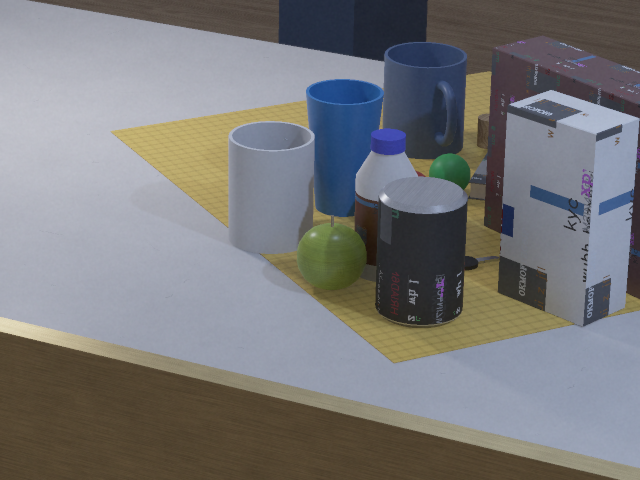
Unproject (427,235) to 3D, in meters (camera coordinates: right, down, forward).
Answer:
(0.088, -0.004, 1.919)

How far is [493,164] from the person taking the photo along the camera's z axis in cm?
213.1

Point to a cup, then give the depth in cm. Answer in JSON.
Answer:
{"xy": [341, 138], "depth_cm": 213.9}

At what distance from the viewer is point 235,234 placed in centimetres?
210.4

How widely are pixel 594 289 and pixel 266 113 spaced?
22.76 inches

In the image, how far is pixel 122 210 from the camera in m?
2.184

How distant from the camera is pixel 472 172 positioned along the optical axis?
2288 millimetres

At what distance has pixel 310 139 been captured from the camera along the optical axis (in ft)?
6.839

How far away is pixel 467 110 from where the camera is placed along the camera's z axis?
2451 mm

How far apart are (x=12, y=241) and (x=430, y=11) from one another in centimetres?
362.1

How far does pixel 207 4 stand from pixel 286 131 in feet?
11.753

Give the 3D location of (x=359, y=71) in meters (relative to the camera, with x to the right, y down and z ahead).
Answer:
(0.043, -0.184, 2.563)

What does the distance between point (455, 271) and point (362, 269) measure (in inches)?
3.99

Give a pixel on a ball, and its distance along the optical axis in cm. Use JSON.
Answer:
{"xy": [451, 169], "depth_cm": 220.7}

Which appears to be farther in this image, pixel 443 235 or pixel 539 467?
pixel 443 235

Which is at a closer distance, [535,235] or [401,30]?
[535,235]

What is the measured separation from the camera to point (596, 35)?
18.046ft

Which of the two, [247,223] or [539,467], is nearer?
[539,467]

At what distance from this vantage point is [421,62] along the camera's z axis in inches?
92.96
